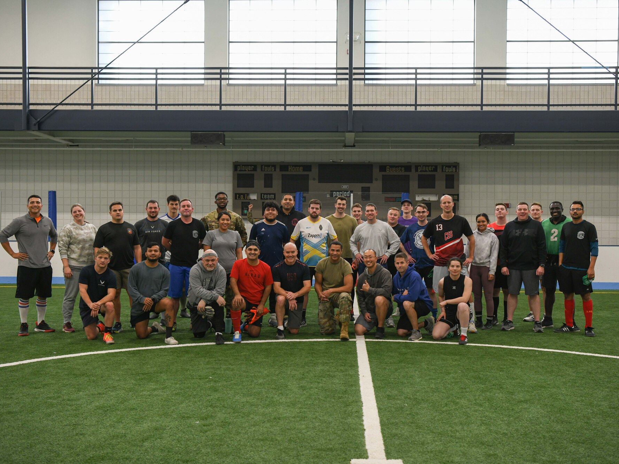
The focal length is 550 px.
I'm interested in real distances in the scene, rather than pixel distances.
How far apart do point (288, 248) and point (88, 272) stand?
2.62 meters

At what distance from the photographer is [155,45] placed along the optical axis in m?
16.0

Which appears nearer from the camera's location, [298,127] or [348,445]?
[348,445]

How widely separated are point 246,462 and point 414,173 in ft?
41.9

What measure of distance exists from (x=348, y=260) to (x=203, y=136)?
22.8ft

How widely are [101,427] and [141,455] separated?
2.16ft

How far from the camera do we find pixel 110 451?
360 cm

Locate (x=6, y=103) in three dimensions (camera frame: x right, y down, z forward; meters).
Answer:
(-7.60, -3.24, 13.84)

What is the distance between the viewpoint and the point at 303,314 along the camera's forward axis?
25.9ft

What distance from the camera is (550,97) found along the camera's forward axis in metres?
15.5

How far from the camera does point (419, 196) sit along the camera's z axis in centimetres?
1528

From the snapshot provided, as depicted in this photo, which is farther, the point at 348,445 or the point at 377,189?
the point at 377,189

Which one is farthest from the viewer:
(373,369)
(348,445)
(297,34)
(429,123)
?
(297,34)

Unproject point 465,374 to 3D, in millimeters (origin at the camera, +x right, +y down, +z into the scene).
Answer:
(1559, 1416, 5422)

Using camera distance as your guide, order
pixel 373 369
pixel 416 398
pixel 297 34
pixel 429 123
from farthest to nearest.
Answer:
pixel 297 34, pixel 429 123, pixel 373 369, pixel 416 398

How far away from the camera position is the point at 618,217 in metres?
15.3

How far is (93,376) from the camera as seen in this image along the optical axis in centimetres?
534

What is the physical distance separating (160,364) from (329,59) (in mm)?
12040

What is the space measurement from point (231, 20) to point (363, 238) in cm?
1047

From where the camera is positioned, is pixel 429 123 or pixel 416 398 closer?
pixel 416 398

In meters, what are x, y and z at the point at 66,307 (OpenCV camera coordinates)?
(-3.40, 1.06, 7.71)

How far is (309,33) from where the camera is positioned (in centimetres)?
1582

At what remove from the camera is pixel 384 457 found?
3491mm
